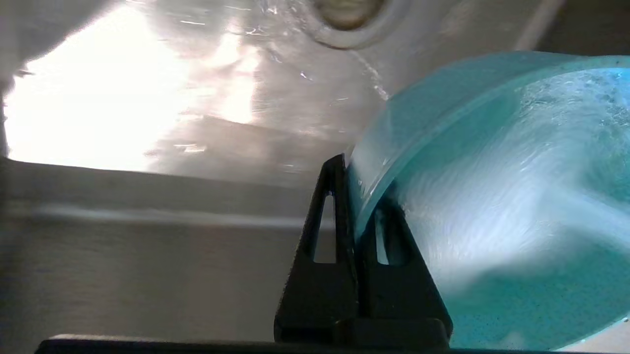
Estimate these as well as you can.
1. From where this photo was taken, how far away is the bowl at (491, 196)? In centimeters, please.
Its depth is about 14.2 cm.
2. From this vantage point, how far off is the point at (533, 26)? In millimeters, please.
Roughly 328 mm.
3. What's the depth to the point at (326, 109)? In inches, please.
The point at (326, 109) sits about 12.2 in away.
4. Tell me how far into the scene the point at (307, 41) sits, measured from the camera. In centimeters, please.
Somewhere near 26.4 cm.
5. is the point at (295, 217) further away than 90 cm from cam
No.
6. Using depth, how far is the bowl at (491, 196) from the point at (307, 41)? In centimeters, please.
I get 19.4 cm.
